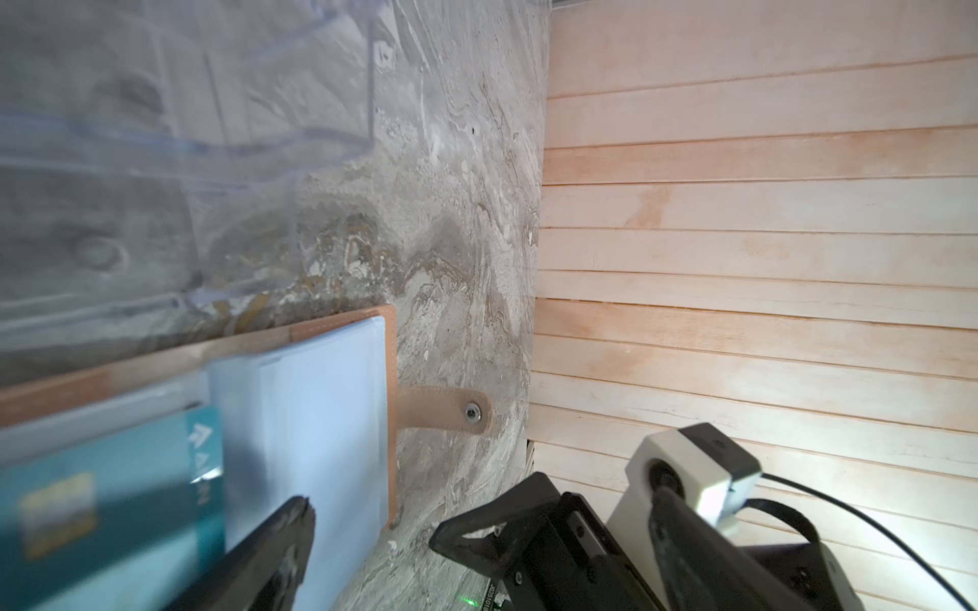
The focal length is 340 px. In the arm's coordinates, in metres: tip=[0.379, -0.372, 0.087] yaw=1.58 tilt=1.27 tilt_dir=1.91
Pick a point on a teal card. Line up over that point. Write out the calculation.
Teal card: at (121, 475)
Where the gripper would land: (305, 465)
Error right in the image ≈ -0.046 m
Error up in the image ≈ 0.025 m (as if seen from straight overhead; perspective puts the point's pixel below the landing spot)
Image right, in the arm's axes = (cos(yaw), sin(yaw)) = (cos(1.58), sin(1.58)) = (-0.009, 1.000)
Image up, in the arm's axes = (-sin(yaw), cos(yaw)) = (-1.000, -0.009)
Move = error right × image right + error up × image up = -0.046 × (-0.009, 1.000) + 0.025 × (-1.000, -0.009) = (-0.025, -0.046) m
Goal = tip + move = (0.379, -0.372) + (-0.025, -0.046) = (0.354, -0.418) m
Length of the move = √((-0.025)² + (-0.046)²) = 0.052 m
Lined up to begin with (within 0.02 m)? 0.052 ≥ 0.02, so no
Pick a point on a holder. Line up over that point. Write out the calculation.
Holder: at (328, 401)
Where the gripper would land: (305, 465)
Error right in the image ≈ 0.010 m
Error up in the image ≈ 0.018 m
Image right, in the arm's axes = (cos(yaw), sin(yaw)) = (cos(1.58), sin(1.58)) = (-0.009, 1.000)
Image up, in the arm's axes = (-sin(yaw), cos(yaw)) = (-1.000, -0.009)
Move = error right × image right + error up × image up = 0.010 × (-0.009, 1.000) + 0.018 × (-1.000, -0.009) = (-0.018, 0.010) m
Goal = tip + move = (0.379, -0.372) + (-0.018, 0.010) = (0.361, -0.362) m
Length of the move = √((-0.018)² + 0.010²) = 0.021 m
Lined up to begin with (within 0.02 m)? 0.021 ≥ 0.02, so no
